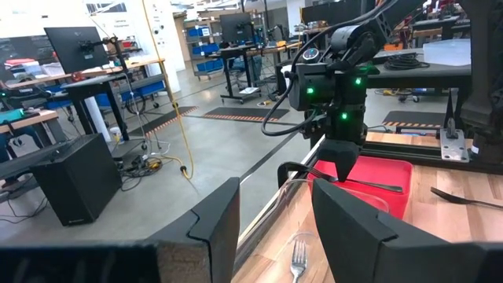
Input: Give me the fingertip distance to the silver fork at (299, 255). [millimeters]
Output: About 359 mm straight-line.
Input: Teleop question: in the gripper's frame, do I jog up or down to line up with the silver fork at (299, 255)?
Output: Move the gripper down.
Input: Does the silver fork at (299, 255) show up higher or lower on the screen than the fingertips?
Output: The silver fork at (299, 255) is lower in the picture.
